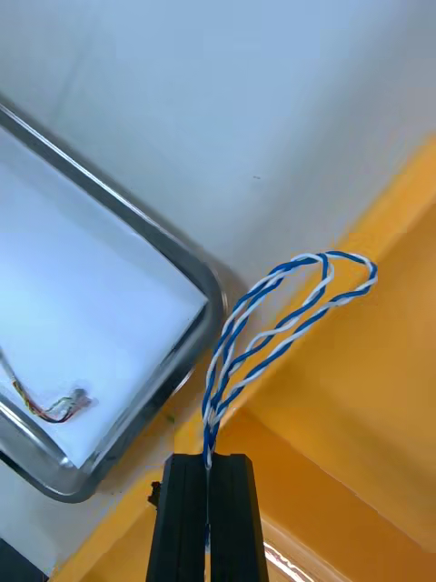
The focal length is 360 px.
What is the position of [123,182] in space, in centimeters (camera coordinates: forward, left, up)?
(24.5, 5.9, 7.4)

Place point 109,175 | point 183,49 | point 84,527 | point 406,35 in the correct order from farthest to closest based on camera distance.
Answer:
point 84,527, point 109,175, point 183,49, point 406,35

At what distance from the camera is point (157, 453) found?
303 millimetres

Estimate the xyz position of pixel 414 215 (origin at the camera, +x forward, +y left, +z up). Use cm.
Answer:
(17.2, -9.9, 3.6)

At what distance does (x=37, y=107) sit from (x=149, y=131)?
0.281 feet

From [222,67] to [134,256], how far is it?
0.131 meters

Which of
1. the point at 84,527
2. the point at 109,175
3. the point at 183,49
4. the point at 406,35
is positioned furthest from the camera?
the point at 84,527

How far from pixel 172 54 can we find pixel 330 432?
0.884 feet

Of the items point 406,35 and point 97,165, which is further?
point 97,165

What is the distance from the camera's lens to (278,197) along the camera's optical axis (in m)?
0.222

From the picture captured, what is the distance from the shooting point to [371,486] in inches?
10.08

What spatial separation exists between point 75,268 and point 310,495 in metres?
0.230

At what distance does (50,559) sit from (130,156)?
1.388 ft

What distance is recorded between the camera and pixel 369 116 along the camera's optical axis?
0.648 feet

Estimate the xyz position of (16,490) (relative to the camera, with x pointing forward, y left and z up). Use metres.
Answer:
(0.367, 0.200, -0.207)

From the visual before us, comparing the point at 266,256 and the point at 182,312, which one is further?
the point at 182,312

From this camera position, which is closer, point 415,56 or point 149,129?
point 415,56

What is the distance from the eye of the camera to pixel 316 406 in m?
0.250

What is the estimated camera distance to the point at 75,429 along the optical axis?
31.4 cm

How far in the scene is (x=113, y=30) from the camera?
0.723 feet

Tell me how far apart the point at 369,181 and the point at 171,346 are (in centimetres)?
17.0

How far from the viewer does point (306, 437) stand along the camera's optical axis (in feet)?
0.849

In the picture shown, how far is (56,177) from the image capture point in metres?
0.255
